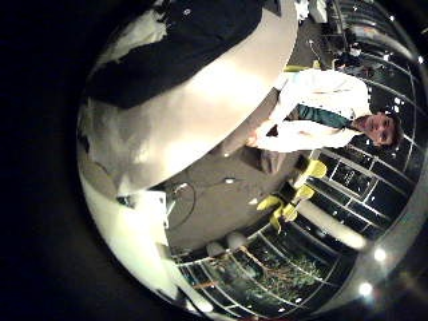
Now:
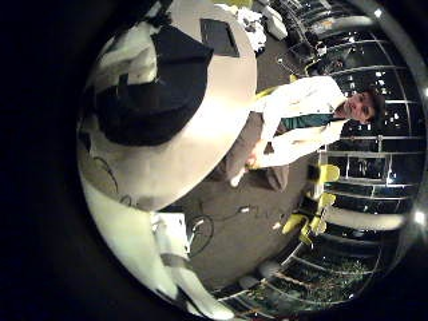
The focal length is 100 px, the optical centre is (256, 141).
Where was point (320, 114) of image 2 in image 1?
[339, 116]
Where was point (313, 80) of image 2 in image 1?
[348, 79]
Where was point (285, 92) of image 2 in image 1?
[313, 78]
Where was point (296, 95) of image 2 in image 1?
[323, 86]
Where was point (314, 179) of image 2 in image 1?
[301, 170]
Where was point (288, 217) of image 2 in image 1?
[266, 196]
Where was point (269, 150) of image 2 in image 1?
[272, 133]
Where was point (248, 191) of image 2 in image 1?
[237, 165]
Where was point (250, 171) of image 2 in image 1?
[246, 147]
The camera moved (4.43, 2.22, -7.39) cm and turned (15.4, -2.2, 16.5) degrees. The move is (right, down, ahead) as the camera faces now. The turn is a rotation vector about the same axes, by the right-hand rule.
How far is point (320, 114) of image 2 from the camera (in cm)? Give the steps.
Same point in image 1: (339, 116)
Lens distortion: too large to triangulate
Depth ≈ 52.5 cm
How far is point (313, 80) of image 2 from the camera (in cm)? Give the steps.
Same point in image 1: (348, 79)
Lens distortion: too large to triangulate
Depth ≈ 46.8 cm
